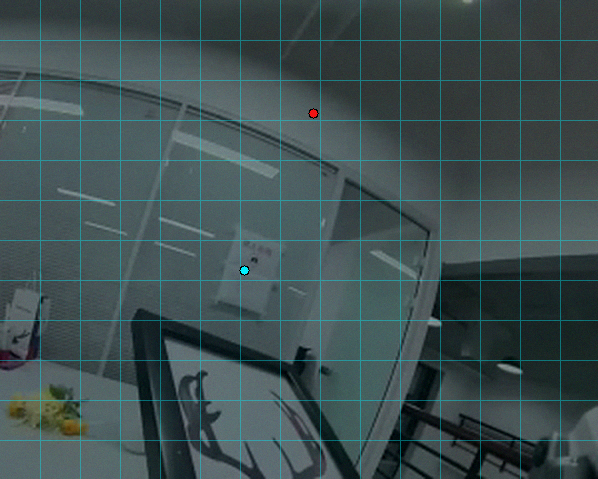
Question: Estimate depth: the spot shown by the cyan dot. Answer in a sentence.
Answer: Looking through the camera, the spot shown by the cyan dot is about 1.80 m away.

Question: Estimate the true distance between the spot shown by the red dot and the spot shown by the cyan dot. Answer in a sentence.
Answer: The direct distance between the spot shown by the red dot and the spot shown by the cyan dot works out to 1.26 m.

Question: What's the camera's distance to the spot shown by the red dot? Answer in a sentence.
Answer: The distance between the lens and the spot shown by the red dot is 2.28 m.

